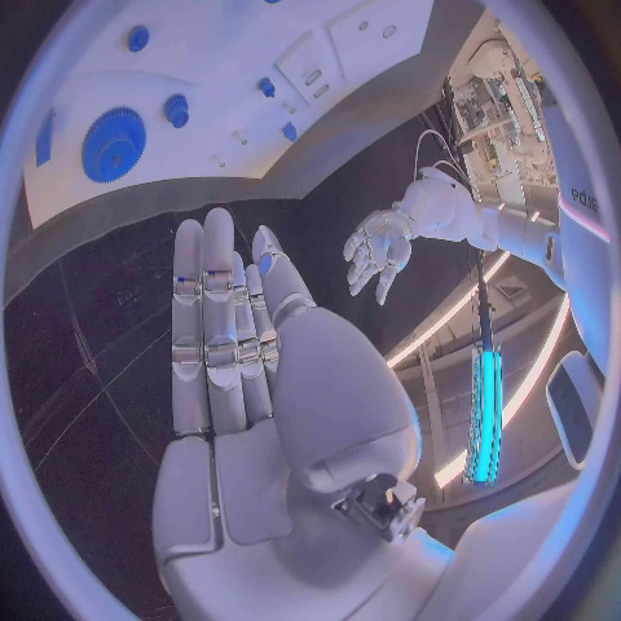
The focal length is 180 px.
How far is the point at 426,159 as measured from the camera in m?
0.55

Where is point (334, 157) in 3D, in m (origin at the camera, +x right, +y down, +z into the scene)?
(0.100, -0.412, 0.496)

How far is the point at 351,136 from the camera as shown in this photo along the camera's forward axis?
400mm

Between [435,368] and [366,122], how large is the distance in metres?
3.24

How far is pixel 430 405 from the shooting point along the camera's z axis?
6.278ft

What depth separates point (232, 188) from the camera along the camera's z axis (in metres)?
0.31

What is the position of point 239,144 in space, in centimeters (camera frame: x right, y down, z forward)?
(-9.7, -19.9, 20.6)

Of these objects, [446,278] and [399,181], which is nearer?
[399,181]

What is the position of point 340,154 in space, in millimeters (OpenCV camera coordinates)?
(126, -432, 506)

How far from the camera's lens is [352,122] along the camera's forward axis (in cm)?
32.4

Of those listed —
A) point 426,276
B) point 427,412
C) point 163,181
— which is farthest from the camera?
point 427,412

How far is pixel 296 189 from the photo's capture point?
0.59 metres

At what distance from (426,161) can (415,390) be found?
268.8 centimetres

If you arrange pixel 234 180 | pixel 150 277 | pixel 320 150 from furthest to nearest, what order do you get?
1. pixel 150 277
2. pixel 320 150
3. pixel 234 180

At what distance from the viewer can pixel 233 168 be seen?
0.25 m

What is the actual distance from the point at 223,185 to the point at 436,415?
2776 millimetres

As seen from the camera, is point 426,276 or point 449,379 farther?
point 449,379

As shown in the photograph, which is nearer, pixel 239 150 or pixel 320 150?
pixel 239 150

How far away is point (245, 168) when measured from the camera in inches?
10.79

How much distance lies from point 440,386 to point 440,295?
190.2cm

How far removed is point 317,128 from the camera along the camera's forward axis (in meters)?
0.29

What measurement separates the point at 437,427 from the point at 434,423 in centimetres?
7.1

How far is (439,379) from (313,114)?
3.28 meters
